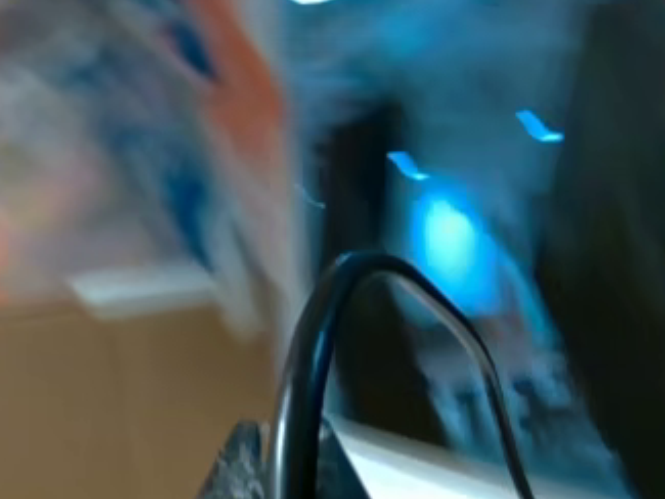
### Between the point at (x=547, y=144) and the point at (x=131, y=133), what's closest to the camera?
The point at (x=547, y=144).

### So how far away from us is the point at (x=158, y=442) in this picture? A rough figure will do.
0.89 m.

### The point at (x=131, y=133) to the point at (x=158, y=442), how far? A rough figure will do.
0.45 m.

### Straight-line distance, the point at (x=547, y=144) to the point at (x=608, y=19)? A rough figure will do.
0.14 m.

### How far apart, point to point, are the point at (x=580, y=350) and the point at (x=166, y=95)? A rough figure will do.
0.69 m.

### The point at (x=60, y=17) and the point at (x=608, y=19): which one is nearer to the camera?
The point at (x=608, y=19).

